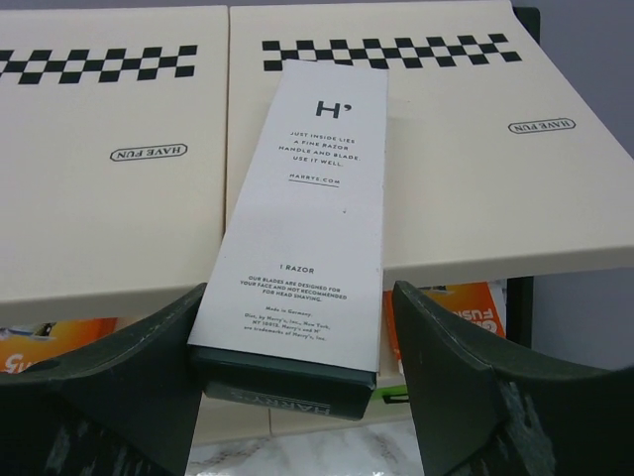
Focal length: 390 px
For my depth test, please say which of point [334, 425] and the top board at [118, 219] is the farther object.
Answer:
point [334, 425]
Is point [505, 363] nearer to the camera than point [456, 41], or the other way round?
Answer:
point [505, 363]
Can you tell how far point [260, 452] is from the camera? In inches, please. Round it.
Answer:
20 inches
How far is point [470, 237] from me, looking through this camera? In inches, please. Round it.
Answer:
7 inches
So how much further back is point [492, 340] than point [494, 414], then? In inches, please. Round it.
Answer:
1 inch
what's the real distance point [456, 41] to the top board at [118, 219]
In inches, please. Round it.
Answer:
10 inches
